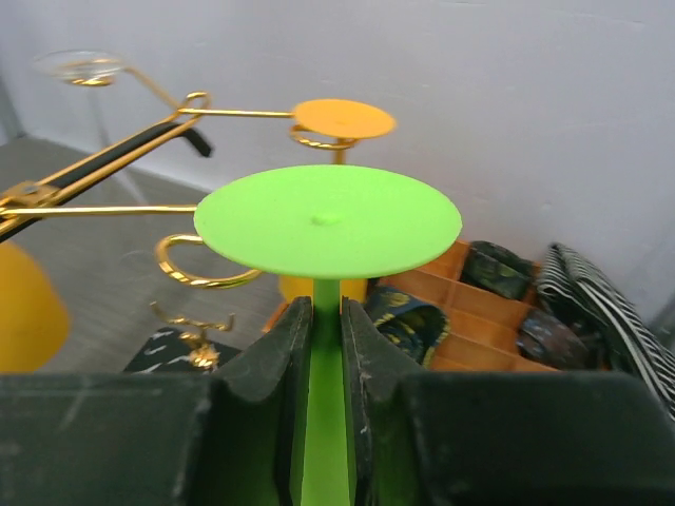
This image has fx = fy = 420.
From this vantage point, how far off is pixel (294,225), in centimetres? Somewhere near 11.2 centimetres.
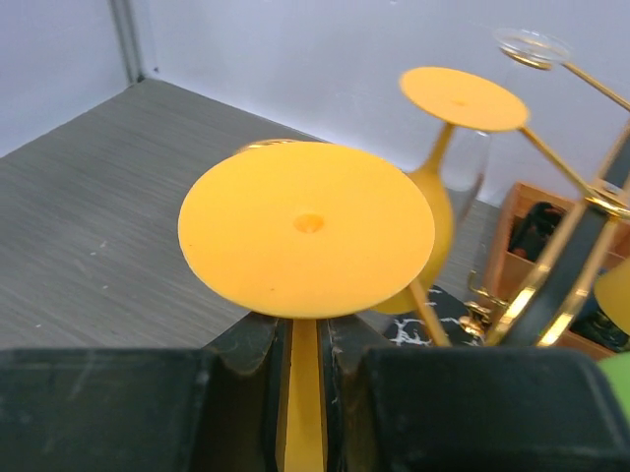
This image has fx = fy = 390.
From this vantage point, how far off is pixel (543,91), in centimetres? Somewhere near 51.5 centimetres.
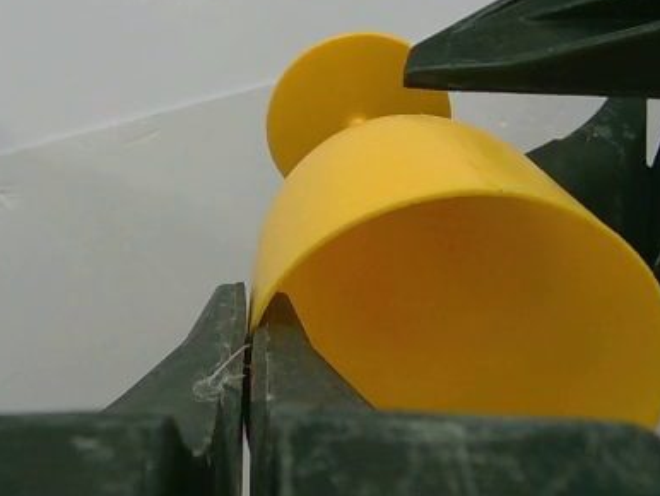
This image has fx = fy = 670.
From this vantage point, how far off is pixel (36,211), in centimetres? Somewhere near 49.2 centimetres.
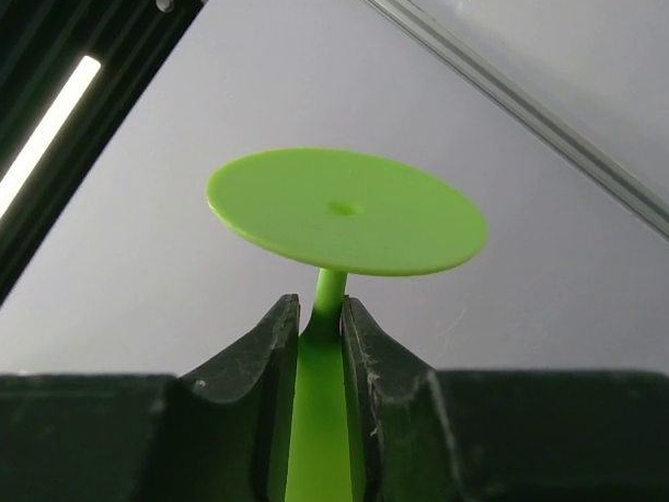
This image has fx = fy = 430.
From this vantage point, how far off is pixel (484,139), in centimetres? Somewhere near 65.9 centimetres.
